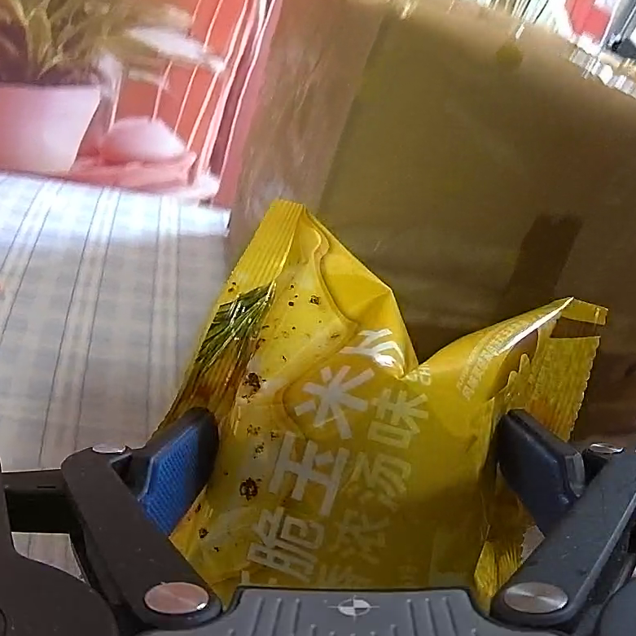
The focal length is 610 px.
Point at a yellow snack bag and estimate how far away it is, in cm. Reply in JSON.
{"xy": [355, 471], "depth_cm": 11.5}
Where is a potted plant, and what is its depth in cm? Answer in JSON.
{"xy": [33, 34], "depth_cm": 44.6}
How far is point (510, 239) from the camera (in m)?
0.265
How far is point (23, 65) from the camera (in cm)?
45.6
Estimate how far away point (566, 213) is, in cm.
26.3
